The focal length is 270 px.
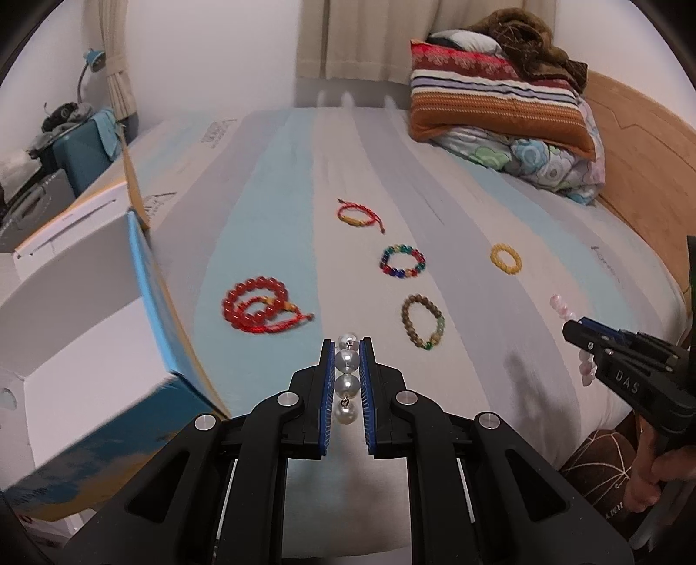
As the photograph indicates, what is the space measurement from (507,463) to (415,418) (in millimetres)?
30

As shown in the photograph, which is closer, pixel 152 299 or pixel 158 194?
pixel 152 299

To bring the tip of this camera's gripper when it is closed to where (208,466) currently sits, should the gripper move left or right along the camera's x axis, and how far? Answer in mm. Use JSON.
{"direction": "left", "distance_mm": 33}

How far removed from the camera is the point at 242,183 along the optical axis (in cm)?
52.7

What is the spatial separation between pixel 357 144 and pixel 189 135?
0.663 meters

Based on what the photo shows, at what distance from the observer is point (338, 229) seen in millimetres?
407

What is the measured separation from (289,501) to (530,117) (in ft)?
3.362

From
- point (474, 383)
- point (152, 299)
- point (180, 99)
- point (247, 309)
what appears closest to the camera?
point (152, 299)

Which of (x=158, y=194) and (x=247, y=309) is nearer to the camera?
(x=247, y=309)

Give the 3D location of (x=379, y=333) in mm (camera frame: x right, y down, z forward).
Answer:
(36, 51, 282)

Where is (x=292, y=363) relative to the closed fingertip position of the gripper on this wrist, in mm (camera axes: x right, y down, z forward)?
(-52, 42, 121)

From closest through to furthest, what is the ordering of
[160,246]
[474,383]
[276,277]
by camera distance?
[474,383] → [276,277] → [160,246]

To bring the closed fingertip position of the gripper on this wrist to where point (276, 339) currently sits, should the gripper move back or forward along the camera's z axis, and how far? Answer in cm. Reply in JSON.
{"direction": "forward", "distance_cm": 13.7}

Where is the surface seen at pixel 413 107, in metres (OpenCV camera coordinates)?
(0.234, -0.616, 0.753)

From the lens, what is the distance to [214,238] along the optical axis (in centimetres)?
38.0

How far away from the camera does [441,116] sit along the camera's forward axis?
71.6cm

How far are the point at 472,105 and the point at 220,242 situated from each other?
0.831 metres

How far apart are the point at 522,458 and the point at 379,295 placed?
0.275 meters

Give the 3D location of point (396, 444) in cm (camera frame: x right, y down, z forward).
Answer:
(1.4, 4.3, 6.2)

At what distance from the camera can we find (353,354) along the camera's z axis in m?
0.122

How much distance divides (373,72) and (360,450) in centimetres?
120.9

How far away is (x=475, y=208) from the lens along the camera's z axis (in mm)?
507

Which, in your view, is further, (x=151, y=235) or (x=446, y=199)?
(x=446, y=199)

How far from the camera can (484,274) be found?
1.177 feet

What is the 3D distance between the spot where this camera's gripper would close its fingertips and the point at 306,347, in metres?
0.143

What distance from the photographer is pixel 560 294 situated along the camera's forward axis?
1.112 ft

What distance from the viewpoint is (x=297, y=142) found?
729 millimetres
